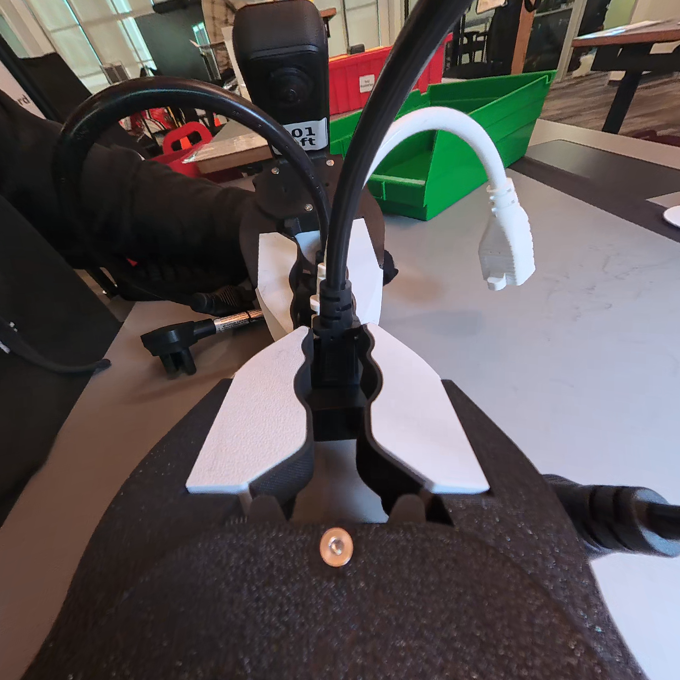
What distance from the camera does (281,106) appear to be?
0.524ft

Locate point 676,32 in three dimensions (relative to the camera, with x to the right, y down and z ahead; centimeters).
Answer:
(135.7, -124.2, 115.1)

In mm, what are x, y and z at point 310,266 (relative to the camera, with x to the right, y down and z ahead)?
(-24, -58, 224)

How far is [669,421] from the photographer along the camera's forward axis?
0.519 ft

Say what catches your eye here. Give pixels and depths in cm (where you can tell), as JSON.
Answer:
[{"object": "black flat plug", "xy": [173, 342], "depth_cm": 23.0}, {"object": "grey table", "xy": [515, 368], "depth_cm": 19.9}, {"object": "white cord", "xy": [441, 121]}, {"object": "green bin", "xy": [460, 147]}, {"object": "red bin", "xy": [353, 81], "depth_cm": 73.2}]

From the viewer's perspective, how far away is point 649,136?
154.1 cm

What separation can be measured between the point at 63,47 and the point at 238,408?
762.5 centimetres

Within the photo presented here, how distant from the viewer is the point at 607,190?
349mm

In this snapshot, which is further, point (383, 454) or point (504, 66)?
point (504, 66)

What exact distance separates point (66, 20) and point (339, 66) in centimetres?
692.4

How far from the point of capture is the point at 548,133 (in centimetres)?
53.0

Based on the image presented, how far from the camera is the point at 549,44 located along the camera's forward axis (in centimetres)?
394.0

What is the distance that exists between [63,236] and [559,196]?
0.585 meters

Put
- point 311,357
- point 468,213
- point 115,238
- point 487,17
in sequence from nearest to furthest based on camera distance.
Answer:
point 311,357
point 115,238
point 468,213
point 487,17

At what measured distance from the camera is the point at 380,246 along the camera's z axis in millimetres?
190

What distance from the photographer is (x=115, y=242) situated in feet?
1.070

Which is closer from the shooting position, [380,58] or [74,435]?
[74,435]

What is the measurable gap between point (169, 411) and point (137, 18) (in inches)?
277.74
